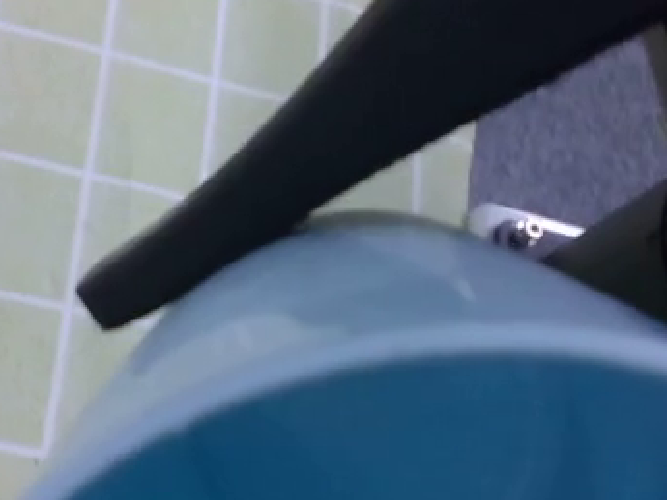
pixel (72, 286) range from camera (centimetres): 33.7
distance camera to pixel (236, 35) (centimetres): 39.0
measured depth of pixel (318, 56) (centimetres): 40.0
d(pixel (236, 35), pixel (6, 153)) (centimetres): 9.0
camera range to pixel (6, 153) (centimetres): 34.3
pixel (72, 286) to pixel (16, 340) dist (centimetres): 2.3
